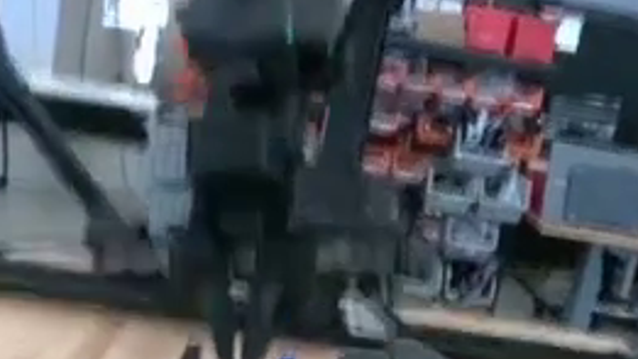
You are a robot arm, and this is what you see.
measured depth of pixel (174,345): 69.3 cm
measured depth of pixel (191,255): 43.5 cm
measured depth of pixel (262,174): 41.7 cm
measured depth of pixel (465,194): 232.6 cm
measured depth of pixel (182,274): 43.8 cm
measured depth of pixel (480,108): 230.8 cm
